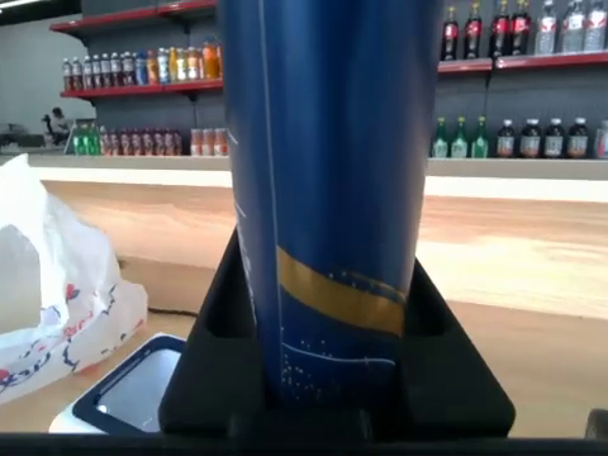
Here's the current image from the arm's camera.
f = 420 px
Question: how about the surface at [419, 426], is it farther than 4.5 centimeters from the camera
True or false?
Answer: true

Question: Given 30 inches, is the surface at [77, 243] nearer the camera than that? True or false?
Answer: true

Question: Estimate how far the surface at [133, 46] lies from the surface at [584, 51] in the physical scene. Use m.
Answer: around 1.995 meters

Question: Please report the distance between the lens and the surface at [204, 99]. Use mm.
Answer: around 2056 millimeters

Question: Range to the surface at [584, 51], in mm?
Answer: around 1496 millimeters

